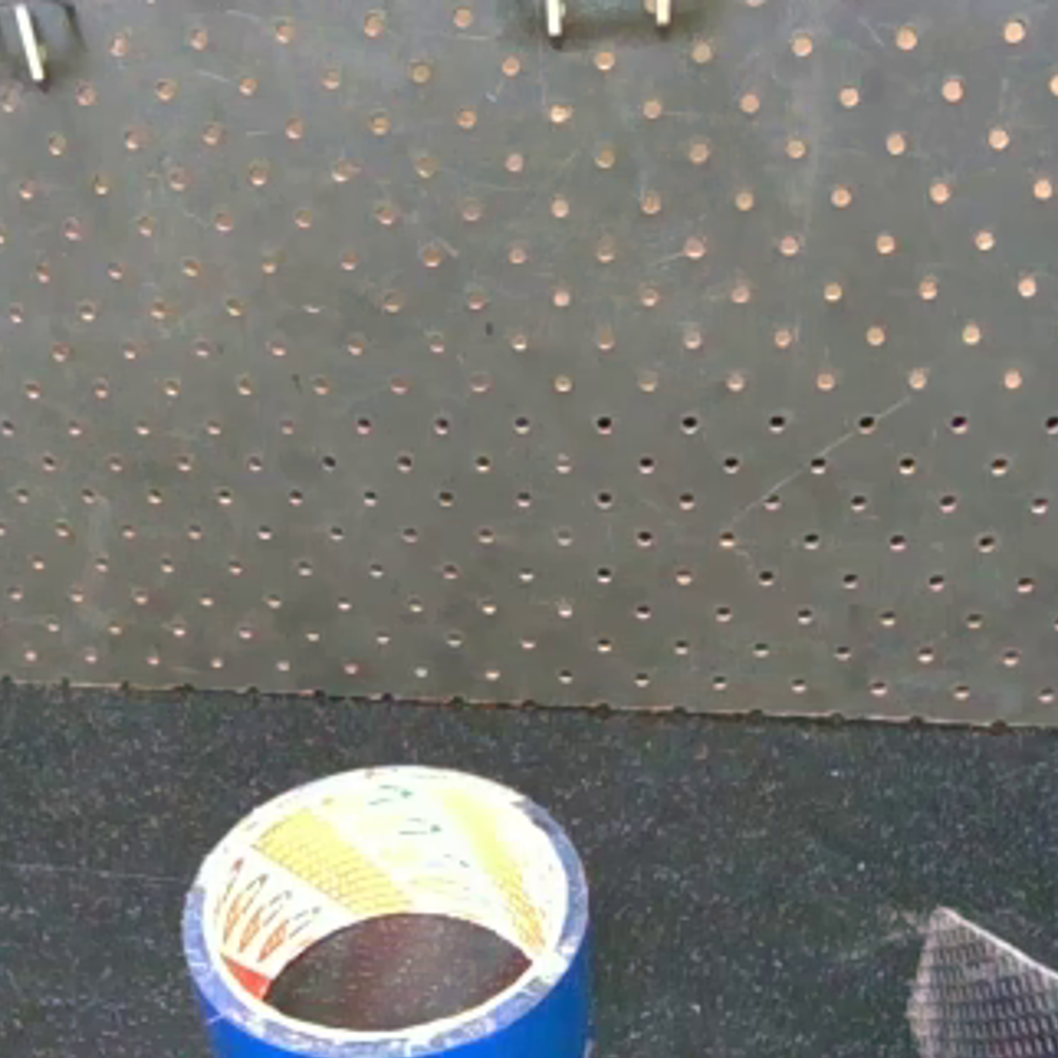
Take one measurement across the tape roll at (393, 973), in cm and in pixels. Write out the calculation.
Actual size: about 8.5 cm
Opposite edges: (192, 978), (590, 969)
Size in the image = sqrt((590 - 192)^2 + (978 - 969)^2) = 398 px
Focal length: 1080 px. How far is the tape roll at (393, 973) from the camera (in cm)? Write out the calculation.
Distance from the camera = focal length * actual size / size in the image = 1080 * 8.5 / 398 = 23.1 cm
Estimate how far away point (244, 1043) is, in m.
0.220
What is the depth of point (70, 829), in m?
0.346
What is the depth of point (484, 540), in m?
0.357
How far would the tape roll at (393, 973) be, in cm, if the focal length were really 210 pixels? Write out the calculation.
Distance from the camera = focal length * actual size / size in the image = 210 * 8.5 / 398 = 4.5 cm
